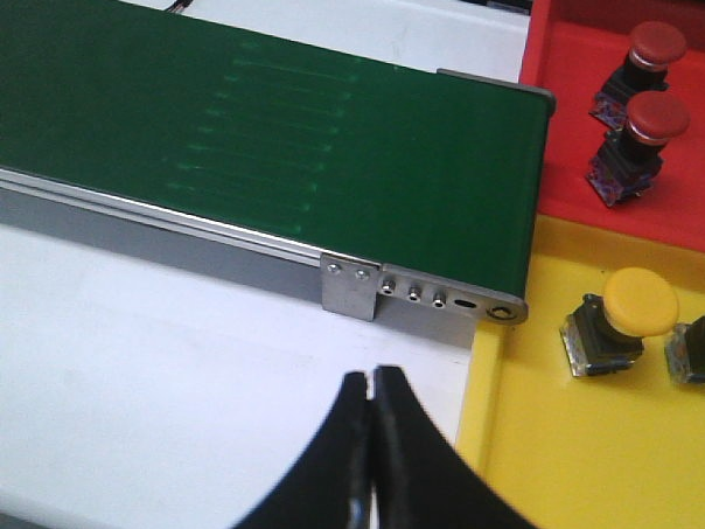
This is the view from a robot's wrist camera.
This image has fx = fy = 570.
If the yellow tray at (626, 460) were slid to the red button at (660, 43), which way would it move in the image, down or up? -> up
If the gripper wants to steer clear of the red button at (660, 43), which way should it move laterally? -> left
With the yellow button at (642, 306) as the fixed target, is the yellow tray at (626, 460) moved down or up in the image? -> up
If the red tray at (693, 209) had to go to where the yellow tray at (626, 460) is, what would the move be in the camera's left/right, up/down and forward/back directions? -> left: 0.088 metres, then down: 0.148 metres, then back: 0.089 metres
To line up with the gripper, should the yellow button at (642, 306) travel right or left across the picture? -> left
